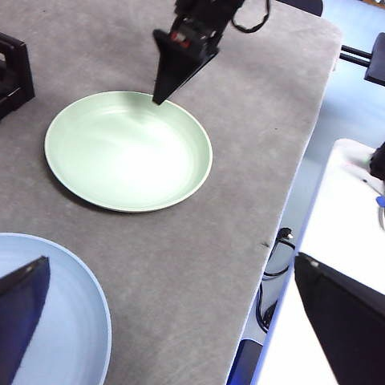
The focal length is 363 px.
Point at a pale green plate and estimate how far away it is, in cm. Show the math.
Location: (127, 153)
Edge pixels: (44, 151), (212, 151)
Span in the image = 212 − 44 = 168 px
Physical span ≈ 20.4 cm
Depth = focal length × physical span / span in the image = 363 × 20.4 / 168 = 44.1 cm
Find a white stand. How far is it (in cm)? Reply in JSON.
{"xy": [359, 241], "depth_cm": 43.4}
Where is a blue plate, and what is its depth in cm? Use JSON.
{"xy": [75, 321], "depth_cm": 32.2}
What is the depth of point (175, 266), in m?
0.376
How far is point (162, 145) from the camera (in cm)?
47.8
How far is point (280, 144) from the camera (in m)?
0.517
